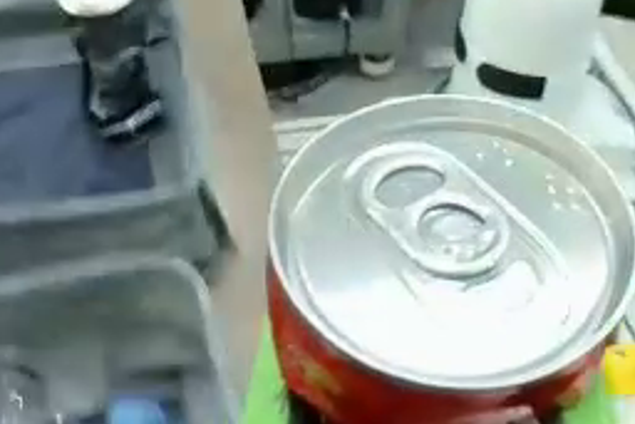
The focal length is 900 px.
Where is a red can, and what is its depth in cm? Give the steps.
Pixel: (455, 246)
Edge pixels: (269, 288), (570, 398)
Size in the image = √((570 - 269)² + (398 - 288)²) = 320 px
True size ≈ 4.1 cm
Distance = focal length · true size / size in the image = 900 · 4.1 / 320 = 11.5 cm
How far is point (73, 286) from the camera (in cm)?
42.7
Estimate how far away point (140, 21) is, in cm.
58.1
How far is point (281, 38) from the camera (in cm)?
204.1
